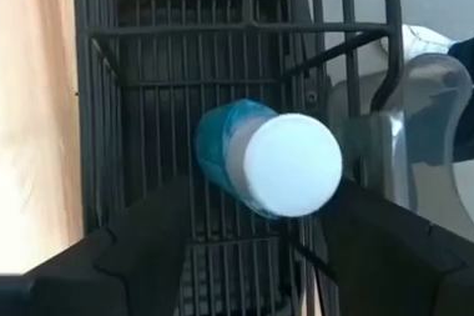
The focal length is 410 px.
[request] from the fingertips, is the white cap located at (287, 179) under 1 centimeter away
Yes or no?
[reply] No
